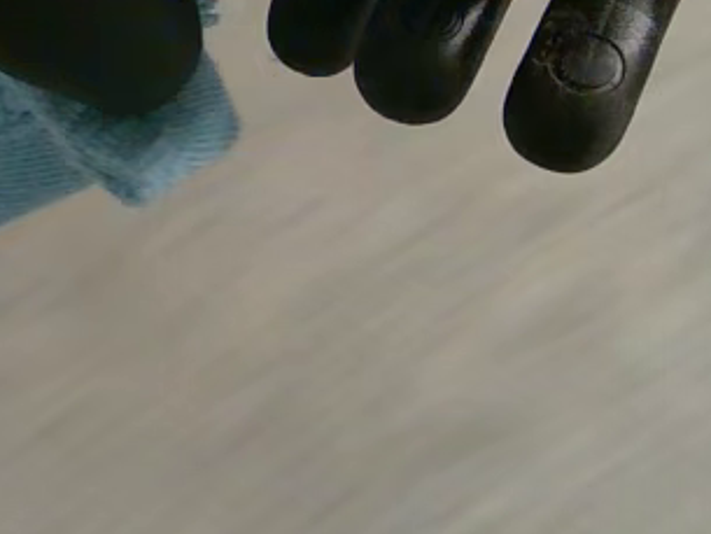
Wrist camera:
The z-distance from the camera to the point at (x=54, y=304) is 54 centimetres.
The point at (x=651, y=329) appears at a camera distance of 67 centimetres.
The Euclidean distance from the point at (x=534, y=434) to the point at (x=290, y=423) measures 17 centimetres.
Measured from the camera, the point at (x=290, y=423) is 60 centimetres away.
